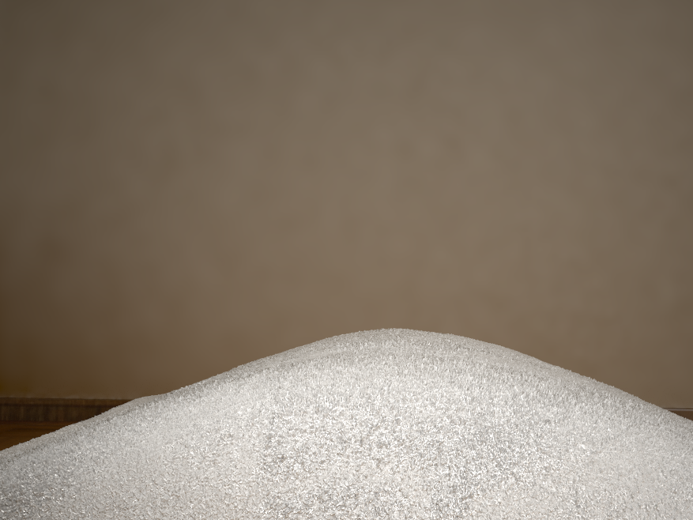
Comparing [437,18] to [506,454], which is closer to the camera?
[506,454]

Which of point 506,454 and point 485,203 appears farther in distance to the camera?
point 485,203

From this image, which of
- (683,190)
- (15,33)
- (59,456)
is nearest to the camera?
(59,456)

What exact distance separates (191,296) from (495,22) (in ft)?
6.10

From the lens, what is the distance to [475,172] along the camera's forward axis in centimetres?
309

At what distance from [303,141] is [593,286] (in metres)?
1.43

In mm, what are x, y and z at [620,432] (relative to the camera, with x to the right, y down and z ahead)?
(145, 91, 378)

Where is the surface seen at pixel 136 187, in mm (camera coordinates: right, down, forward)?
(-975, -336, 3224)

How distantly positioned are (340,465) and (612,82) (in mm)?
3075

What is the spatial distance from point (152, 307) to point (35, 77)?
49.4 inches

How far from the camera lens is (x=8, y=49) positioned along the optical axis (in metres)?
3.32

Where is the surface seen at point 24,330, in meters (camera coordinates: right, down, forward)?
(-1.47, 0.32, 3.23)

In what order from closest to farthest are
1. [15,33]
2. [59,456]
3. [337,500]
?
[337,500]
[59,456]
[15,33]

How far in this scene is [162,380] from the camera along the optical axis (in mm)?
3164

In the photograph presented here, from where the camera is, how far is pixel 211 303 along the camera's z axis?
3.16m

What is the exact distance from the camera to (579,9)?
3.08 metres

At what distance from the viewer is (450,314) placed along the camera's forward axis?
307cm

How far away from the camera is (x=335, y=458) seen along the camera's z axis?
1.20 feet

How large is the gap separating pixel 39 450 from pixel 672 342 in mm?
2993

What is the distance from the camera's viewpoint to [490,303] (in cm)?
305

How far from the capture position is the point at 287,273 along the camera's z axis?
10.3ft

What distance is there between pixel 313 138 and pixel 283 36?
512mm

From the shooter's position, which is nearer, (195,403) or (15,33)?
(195,403)
